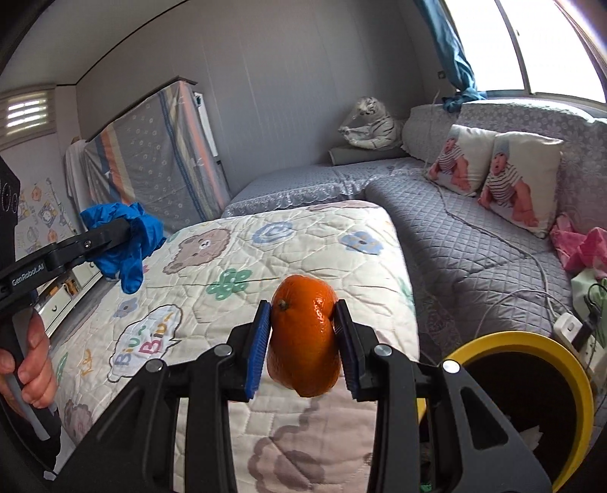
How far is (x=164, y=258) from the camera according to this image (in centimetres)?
61.0

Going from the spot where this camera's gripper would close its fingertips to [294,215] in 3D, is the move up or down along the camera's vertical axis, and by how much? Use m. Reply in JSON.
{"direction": "up", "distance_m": 0.123}

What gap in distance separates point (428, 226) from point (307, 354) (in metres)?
0.719

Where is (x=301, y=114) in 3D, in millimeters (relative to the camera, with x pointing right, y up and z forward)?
(-18, 1308, 2044)

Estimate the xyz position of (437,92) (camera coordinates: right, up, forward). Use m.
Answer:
(1.274, 1.463, 1.581)

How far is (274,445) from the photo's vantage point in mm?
147

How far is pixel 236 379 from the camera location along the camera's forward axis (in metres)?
0.068

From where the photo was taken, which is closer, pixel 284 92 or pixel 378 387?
pixel 378 387

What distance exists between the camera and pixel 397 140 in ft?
6.207

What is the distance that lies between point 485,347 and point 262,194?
1475 millimetres

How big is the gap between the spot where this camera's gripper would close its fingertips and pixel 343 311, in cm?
3.1

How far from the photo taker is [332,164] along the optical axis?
2.049 metres

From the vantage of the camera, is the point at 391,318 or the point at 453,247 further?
the point at 453,247

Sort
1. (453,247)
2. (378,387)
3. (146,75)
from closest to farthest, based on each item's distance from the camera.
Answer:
1. (378,387)
2. (453,247)
3. (146,75)

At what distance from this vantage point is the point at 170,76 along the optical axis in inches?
69.08

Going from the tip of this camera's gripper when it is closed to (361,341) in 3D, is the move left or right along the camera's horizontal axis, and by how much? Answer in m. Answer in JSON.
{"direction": "right", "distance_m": 0.022}

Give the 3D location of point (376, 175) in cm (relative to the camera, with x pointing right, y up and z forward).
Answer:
(47.3, 46.3, 140.7)

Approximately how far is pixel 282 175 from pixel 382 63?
5.278 feet

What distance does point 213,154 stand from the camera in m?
2.105

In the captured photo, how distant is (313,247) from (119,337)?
43.2 centimetres

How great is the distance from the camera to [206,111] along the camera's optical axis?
2.002m

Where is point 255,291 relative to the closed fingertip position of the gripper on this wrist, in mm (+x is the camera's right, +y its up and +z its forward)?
(-81, -38, 251)

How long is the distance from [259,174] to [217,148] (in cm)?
55.5

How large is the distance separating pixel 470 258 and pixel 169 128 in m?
2.228

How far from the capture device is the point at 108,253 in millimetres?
129

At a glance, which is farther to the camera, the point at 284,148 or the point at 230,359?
the point at 284,148

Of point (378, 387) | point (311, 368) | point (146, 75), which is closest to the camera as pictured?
point (378, 387)
